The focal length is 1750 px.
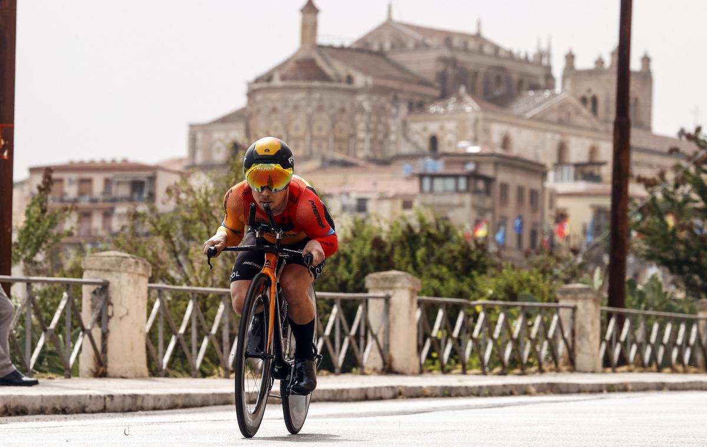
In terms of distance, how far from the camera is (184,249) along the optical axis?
127 feet

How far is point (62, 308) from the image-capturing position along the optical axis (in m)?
14.4

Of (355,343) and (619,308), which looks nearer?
(355,343)

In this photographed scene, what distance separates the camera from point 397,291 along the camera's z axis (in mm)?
18469

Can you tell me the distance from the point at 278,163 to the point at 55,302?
21599 millimetres

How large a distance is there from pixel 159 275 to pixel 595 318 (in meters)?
15.0

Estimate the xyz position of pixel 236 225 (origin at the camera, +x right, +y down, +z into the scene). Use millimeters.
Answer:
(-633, 11, 9484)

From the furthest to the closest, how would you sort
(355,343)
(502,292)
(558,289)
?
1. (502,292)
2. (558,289)
3. (355,343)

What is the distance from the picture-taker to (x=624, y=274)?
2450cm

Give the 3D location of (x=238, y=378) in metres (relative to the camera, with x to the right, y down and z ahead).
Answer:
(-0.58, 0.78, 8.80)

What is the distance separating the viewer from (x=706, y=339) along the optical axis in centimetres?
2808

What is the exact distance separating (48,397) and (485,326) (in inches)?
376

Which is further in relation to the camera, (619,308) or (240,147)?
(240,147)

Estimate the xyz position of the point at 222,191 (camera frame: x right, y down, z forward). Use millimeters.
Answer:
(-2989, -722, 40156)

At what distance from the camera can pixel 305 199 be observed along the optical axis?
9352 mm

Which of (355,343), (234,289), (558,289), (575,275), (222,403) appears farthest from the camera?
(575,275)

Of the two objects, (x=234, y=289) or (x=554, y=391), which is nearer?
(x=234, y=289)

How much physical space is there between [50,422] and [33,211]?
113 ft

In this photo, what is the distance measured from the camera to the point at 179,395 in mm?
12758

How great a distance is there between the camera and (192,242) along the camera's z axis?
4134 cm

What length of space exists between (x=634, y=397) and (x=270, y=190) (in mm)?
8289

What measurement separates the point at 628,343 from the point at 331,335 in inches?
508

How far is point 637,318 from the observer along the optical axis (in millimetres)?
26172
